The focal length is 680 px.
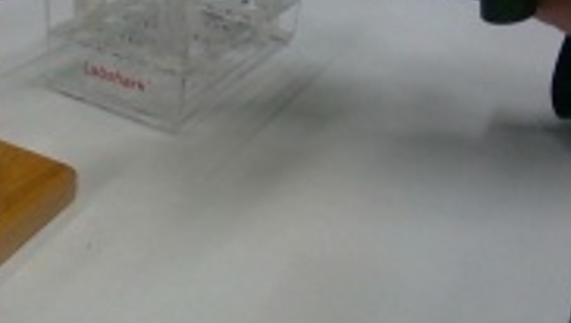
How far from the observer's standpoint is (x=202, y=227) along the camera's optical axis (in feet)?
0.892

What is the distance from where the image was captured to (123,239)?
0.835ft

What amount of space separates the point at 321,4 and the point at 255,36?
0.122 metres

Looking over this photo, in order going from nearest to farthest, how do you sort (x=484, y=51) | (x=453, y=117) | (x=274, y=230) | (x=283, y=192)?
(x=274, y=230)
(x=283, y=192)
(x=453, y=117)
(x=484, y=51)

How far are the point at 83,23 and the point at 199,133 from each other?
0.267 feet

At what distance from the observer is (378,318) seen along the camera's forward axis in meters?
0.246

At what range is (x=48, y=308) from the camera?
21.6cm

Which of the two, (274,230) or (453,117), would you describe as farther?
(453,117)

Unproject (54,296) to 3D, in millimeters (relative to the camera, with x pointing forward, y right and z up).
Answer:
(222, -79, -46)

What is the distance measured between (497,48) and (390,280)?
289mm

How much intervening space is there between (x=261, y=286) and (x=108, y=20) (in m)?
0.171

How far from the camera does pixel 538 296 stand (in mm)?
274

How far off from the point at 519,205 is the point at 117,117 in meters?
0.193

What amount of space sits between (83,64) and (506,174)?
0.728ft

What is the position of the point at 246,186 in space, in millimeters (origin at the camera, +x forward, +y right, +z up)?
(303, -18, -11)

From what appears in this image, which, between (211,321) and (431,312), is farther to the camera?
(431,312)

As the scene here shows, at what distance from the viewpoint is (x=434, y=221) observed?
30.6 cm

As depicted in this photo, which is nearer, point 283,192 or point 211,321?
point 211,321

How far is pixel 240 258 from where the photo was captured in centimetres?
25.9

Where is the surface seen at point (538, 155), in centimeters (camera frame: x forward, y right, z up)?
(37.7, 12.7, 0.2)

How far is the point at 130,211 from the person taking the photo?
27.1 centimetres

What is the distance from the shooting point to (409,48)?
0.481 metres

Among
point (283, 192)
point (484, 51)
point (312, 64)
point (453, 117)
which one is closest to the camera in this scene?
point (283, 192)
